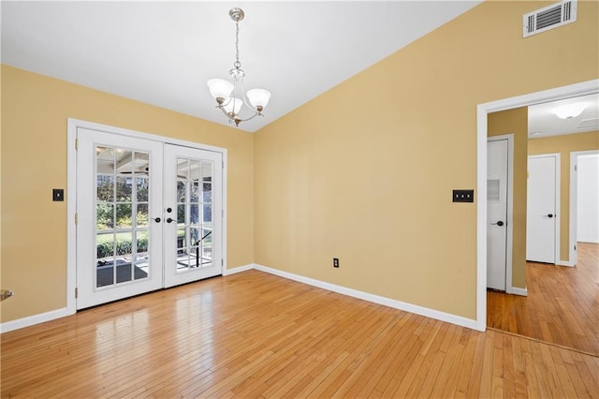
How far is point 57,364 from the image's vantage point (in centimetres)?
192

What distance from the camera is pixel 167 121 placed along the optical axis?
3.50 metres

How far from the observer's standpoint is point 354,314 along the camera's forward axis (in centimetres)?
277

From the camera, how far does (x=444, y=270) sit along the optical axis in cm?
260

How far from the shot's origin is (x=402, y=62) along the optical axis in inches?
113

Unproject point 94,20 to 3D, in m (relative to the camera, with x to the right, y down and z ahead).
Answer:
(-1.67, -1.46, 2.05)

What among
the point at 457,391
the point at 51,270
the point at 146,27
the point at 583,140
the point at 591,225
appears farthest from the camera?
the point at 591,225

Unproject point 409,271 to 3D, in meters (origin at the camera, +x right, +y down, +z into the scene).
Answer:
(1.23, 0.80, 2.82)

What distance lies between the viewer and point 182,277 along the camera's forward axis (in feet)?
12.0

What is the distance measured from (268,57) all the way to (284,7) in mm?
607

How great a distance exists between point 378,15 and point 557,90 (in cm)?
164

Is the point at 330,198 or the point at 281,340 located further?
the point at 330,198

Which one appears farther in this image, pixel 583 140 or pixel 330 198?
pixel 583 140

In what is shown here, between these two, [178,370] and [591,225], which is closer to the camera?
[178,370]

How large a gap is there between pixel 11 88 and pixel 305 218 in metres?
3.46

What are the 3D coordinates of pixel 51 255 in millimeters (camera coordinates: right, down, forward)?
(-2586, 582, 2625)

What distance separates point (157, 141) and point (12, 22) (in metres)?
1.60

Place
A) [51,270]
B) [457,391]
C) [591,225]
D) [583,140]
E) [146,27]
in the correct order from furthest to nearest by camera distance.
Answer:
1. [591,225]
2. [583,140]
3. [51,270]
4. [146,27]
5. [457,391]

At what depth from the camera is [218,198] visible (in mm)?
4102

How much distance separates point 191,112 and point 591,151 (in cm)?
688

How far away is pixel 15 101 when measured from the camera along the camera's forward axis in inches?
95.5

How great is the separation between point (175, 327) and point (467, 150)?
335cm

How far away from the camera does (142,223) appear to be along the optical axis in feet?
10.8
